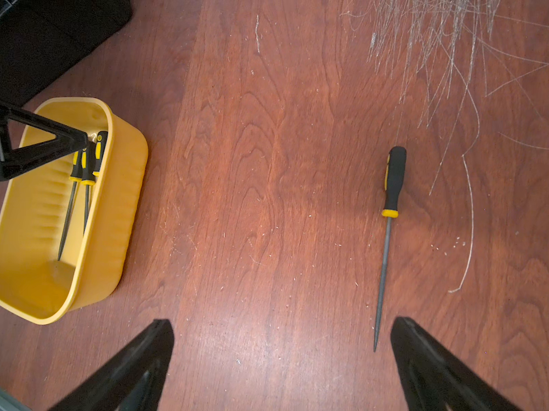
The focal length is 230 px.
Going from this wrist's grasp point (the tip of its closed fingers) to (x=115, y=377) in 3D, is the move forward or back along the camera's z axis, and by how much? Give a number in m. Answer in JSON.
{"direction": "back", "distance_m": 0.029}

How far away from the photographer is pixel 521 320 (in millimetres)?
178

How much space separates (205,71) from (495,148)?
1.102ft

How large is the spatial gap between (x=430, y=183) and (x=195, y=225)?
258 mm

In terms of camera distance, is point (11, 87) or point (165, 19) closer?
point (165, 19)

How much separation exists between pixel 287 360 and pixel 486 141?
10.59 inches

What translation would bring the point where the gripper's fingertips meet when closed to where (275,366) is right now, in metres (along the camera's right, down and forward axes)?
(-0.004, 0.103, 0.139)

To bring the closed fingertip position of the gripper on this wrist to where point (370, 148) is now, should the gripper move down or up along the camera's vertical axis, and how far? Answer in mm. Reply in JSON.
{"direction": "up", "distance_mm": 104}

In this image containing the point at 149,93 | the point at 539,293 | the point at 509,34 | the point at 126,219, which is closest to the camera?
the point at 539,293

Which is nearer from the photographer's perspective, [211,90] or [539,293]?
[539,293]

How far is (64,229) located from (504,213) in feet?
1.746

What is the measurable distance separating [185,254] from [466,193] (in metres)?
0.301

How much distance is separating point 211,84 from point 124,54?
184 mm

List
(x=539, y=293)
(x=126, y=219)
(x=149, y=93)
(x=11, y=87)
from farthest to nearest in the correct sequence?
(x=11, y=87) > (x=149, y=93) > (x=126, y=219) > (x=539, y=293)

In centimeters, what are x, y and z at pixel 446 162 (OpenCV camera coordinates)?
(16.1, -3.7, 20.8)

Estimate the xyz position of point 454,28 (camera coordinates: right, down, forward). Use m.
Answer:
(0.180, -0.165, 0.220)

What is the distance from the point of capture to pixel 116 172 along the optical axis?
0.277 metres

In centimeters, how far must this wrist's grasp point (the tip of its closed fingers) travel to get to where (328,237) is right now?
14.7

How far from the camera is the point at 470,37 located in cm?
21.4

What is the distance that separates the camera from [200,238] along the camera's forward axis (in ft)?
0.925

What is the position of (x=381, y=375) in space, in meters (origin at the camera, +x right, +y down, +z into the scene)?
(0.096, 0.141, 0.204)

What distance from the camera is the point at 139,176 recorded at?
0.310 metres

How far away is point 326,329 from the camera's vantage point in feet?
0.731

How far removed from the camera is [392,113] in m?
0.229

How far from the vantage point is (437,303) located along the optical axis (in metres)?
0.197

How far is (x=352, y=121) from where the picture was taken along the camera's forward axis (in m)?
0.240

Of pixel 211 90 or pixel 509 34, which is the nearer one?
pixel 509 34
